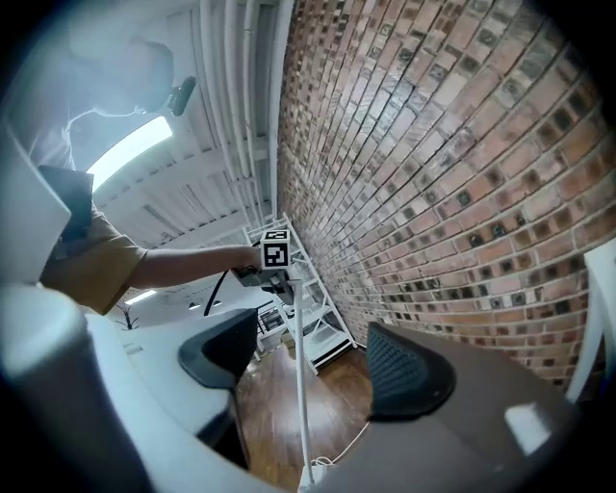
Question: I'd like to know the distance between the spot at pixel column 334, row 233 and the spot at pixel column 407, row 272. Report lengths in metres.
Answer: 0.572

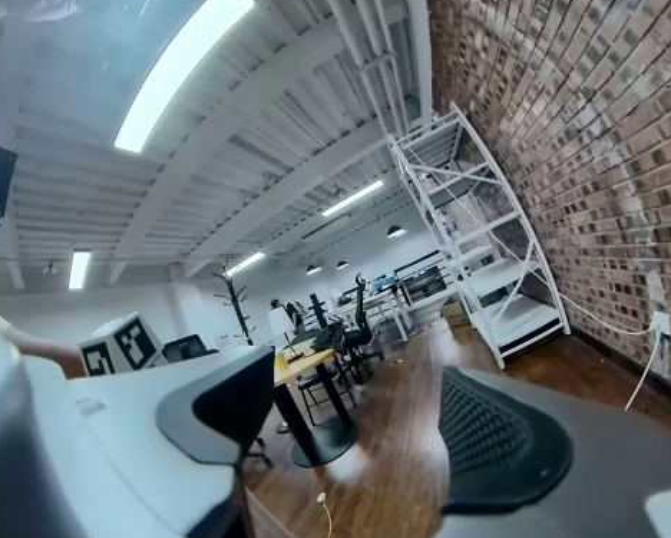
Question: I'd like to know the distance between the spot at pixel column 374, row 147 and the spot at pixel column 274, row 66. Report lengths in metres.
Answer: 1.728

